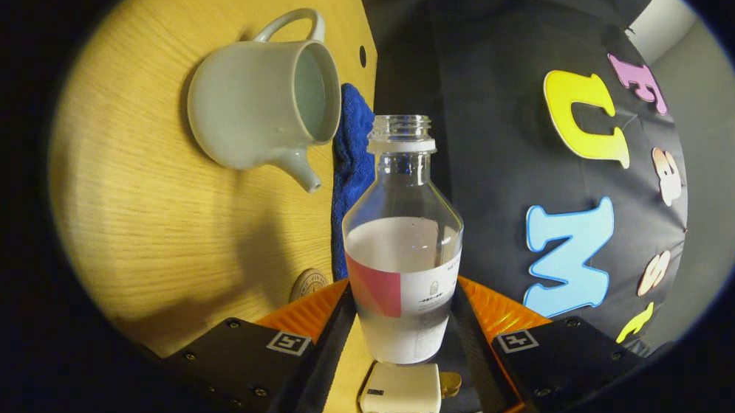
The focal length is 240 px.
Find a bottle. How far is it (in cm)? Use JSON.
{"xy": [402, 225], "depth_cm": 8.9}
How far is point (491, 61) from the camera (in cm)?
56.6
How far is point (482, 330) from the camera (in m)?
0.07
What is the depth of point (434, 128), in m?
0.53
